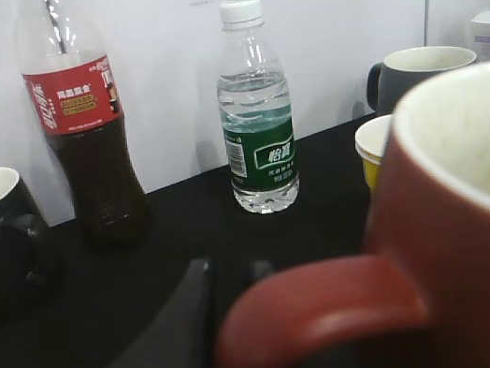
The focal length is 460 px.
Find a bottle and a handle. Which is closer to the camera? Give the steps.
Bottle: pixel (252, 92), depth ≈ 35.5 cm
Handle: pixel (375, 72), depth ≈ 49.0 cm
Comparison: 35.5 < 49.0
Answer: bottle
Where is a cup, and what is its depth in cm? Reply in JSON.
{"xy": [381, 96], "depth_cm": 45.5}
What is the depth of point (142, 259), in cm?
36.6
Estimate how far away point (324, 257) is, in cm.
33.2
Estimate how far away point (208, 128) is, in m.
0.47
